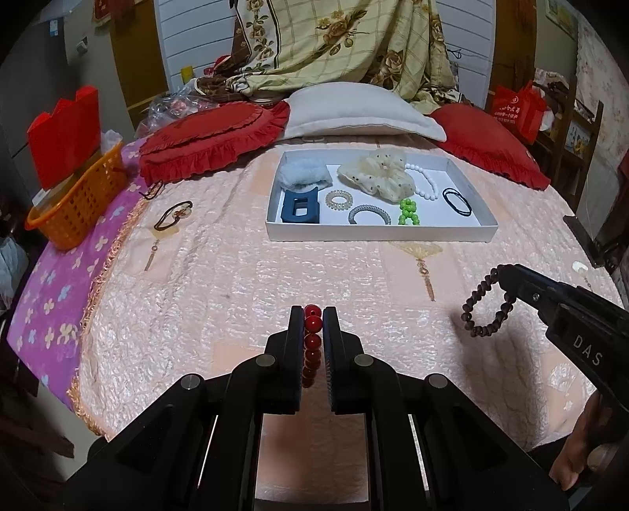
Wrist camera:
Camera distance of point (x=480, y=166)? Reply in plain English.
Point (x=480, y=166) sits 45.3 cm from the camera.
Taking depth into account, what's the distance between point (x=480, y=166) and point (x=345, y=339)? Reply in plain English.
The direct distance between point (x=480, y=166) and point (x=345, y=339) works out to 59.3 cm.
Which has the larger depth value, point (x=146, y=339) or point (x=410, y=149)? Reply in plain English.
Checking point (x=146, y=339) against point (x=410, y=149), the farther from the camera turns out to be point (x=410, y=149).
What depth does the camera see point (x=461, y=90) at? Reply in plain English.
The depth of point (x=461, y=90) is 89.3 cm.
